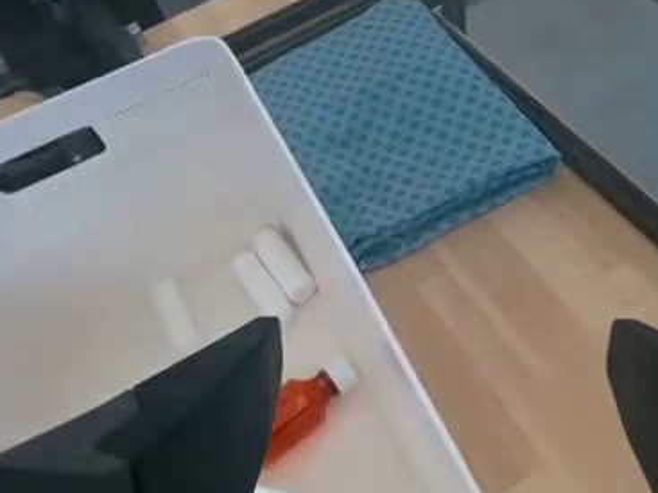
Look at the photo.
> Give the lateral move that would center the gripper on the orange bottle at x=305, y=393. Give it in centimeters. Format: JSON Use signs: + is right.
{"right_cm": -7.2}
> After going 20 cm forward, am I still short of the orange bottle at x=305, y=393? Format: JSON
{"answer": true}
